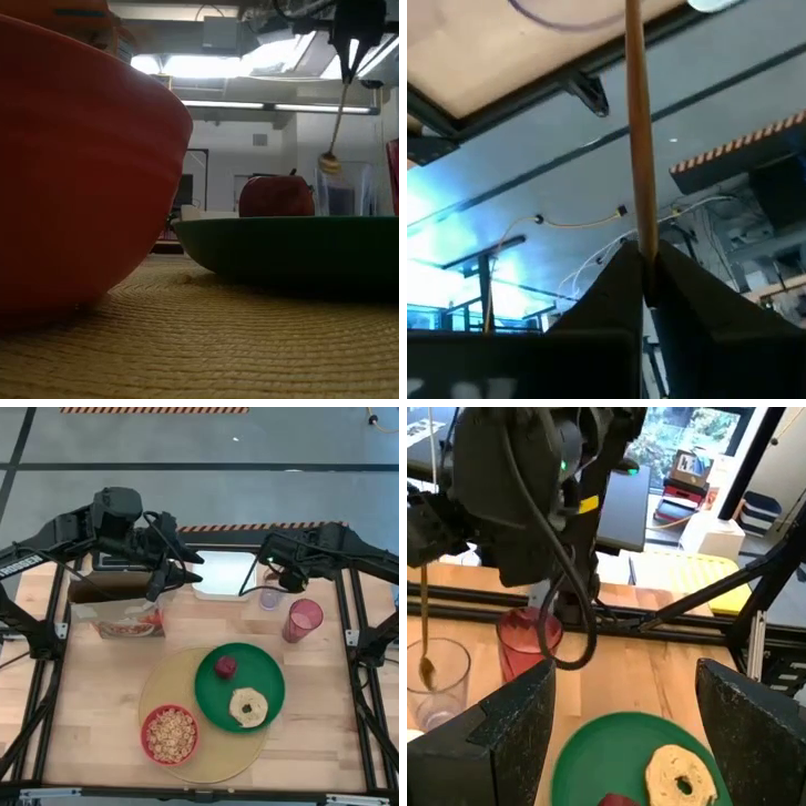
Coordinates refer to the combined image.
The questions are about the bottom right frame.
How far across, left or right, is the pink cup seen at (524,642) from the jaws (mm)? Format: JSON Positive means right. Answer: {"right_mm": -100}
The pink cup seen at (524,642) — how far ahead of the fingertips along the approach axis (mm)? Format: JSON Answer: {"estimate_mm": 337}
